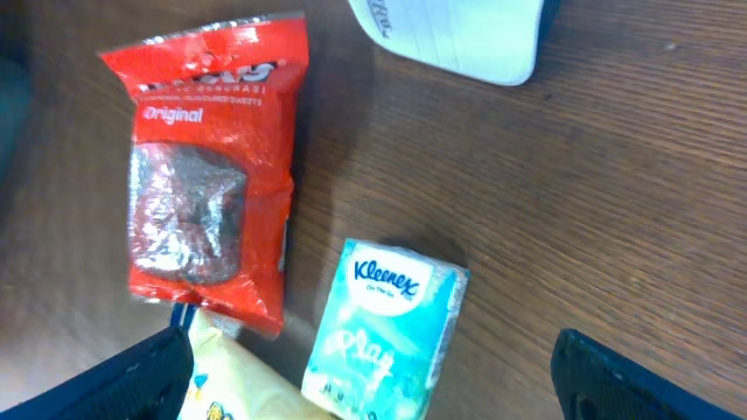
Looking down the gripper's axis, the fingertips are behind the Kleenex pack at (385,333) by 0.046 metres.
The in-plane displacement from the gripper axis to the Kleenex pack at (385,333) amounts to 0.006 metres to the right and 0.037 metres down.
